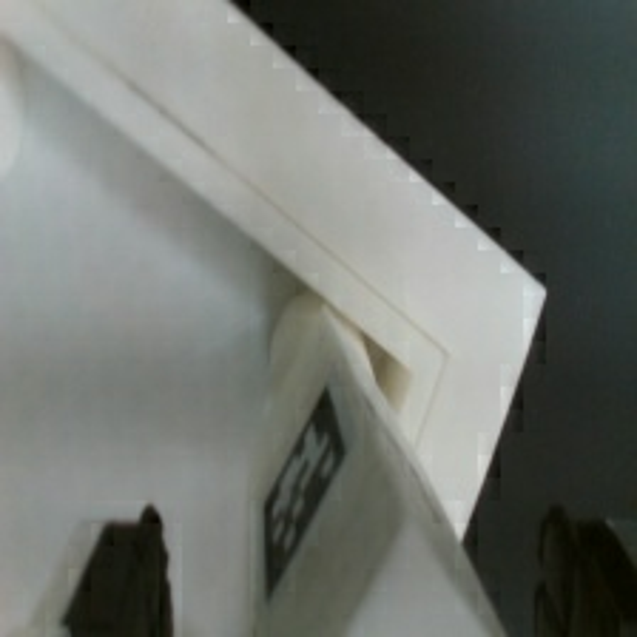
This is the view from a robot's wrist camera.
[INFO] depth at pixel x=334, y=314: 0.124 meters.
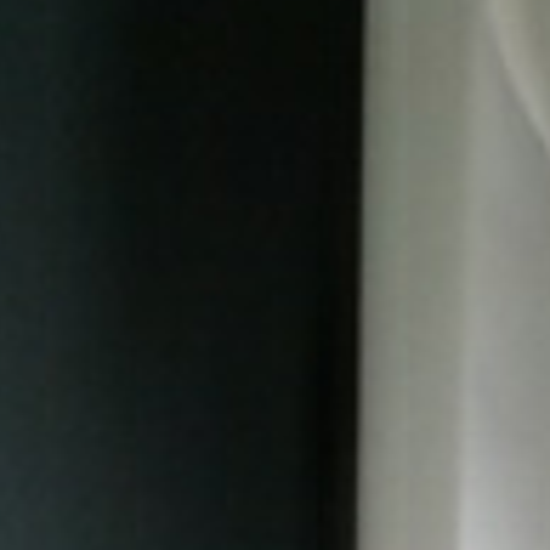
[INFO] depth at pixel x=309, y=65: 0.082 meters.
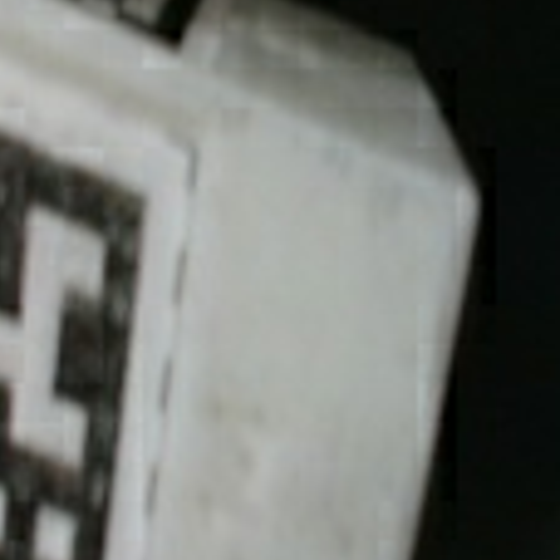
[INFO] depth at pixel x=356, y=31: 0.076 meters.
